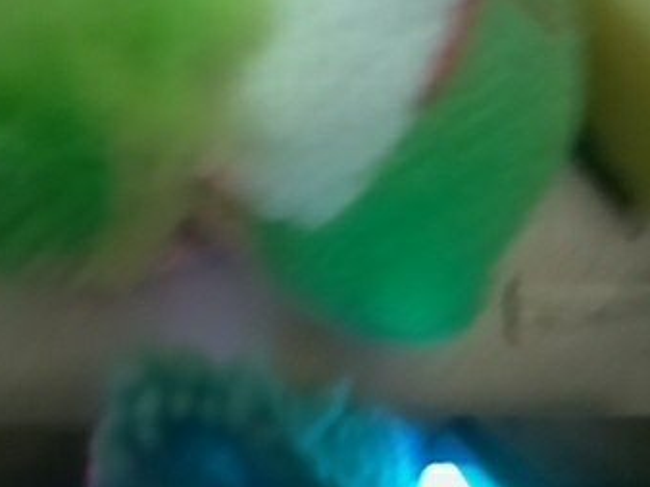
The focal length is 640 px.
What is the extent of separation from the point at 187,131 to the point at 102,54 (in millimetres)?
10

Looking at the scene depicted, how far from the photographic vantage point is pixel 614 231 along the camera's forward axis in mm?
72

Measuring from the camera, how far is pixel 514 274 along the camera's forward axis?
0.229ft

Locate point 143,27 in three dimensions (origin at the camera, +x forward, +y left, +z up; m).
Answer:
(0.056, 0.016, 0.020)

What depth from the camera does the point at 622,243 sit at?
0.072m

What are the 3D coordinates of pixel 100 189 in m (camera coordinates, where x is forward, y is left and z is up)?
(0.057, 0.021, 0.005)

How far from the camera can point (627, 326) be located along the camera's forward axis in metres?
0.073

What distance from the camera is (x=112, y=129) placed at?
2.24 inches

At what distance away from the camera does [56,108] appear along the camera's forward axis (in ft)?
0.182

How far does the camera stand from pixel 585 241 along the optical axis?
7.1 centimetres

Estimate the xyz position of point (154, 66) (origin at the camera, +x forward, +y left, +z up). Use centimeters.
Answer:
(5.7, 1.5, 1.6)

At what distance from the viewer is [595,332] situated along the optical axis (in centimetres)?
7.2

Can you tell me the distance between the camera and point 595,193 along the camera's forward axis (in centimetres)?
7.1
